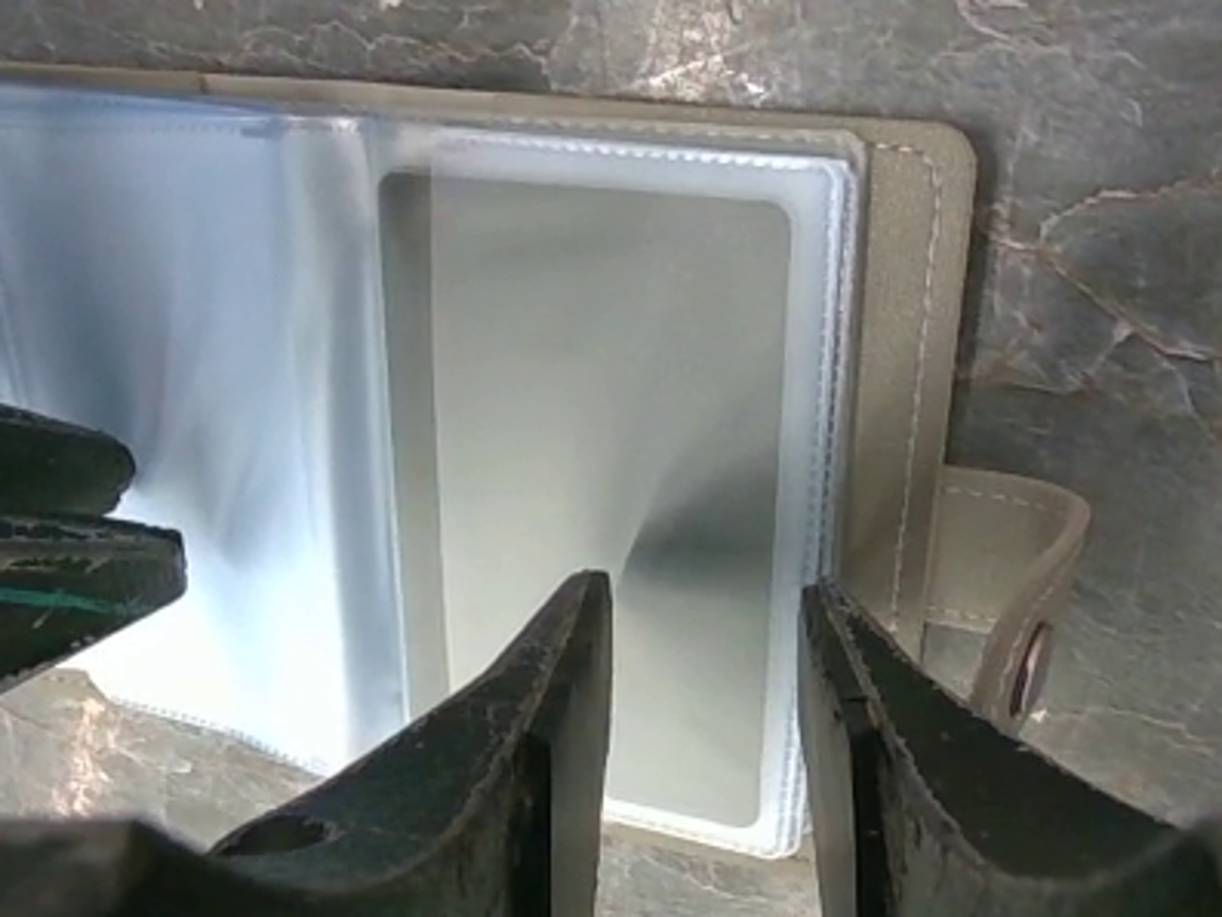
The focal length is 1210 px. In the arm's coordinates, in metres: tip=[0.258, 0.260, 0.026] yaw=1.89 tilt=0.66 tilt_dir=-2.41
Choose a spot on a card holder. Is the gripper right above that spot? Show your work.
Card holder: at (426, 349)
Going straight down, the gripper lands at: (723, 576)
Offset right in the picture ~ -0.040 m
Offset up in the picture ~ 0.028 m
Picture right, in the arm's axes = (cos(yaw), sin(yaw)) = (cos(1.89), sin(1.89)) = (-0.314, 0.949)
Picture up, in the arm's axes = (-sin(yaw), cos(yaw)) = (-0.949, -0.314)
Move = offset right * picture right + offset up * picture up = -0.040 * (-0.314, 0.949) + 0.028 * (-0.949, -0.314) = (-0.014, -0.047) m
Target = tip + move = (0.258, 0.260) + (-0.014, -0.047) = (0.244, 0.213) m
Distance to move = sqrt((-0.014)**2 + (-0.047)**2) = 0.049 m
Lined up (within 0.02 m)? 0.049 >= 0.02, so no
